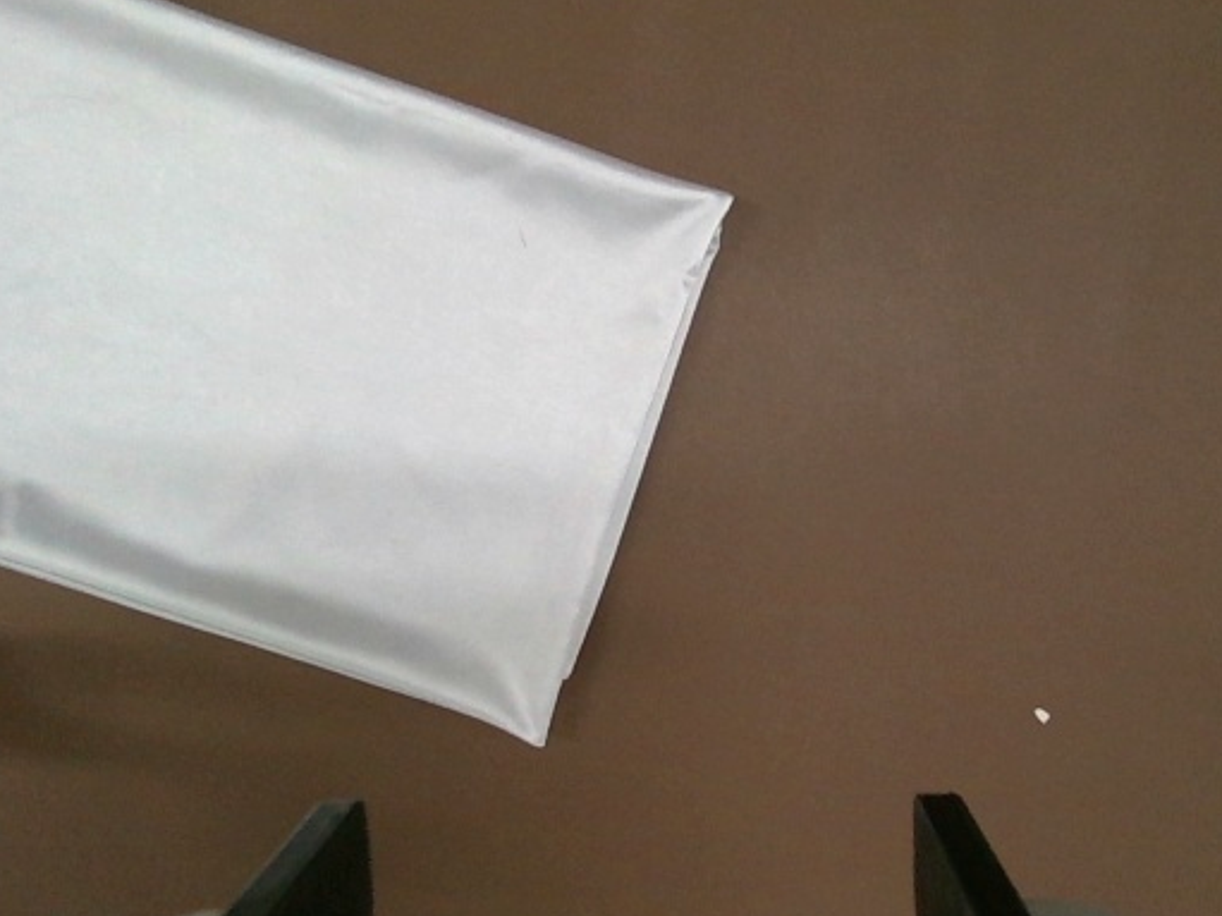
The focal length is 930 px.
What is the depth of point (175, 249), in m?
0.547
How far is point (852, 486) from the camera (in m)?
0.572
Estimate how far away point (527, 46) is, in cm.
54.7
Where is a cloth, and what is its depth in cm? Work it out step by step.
Location: (309, 343)
Edge pixels: (152, 610), (334, 64)
Size in pixels = √((334 - 152)² + (610 - 64)²) = 576 px
Physical size ≈ 34.4 cm
Distance = focal length × physical size / size in pixels = 930 × 34.4 / 576 = 55.5 cm
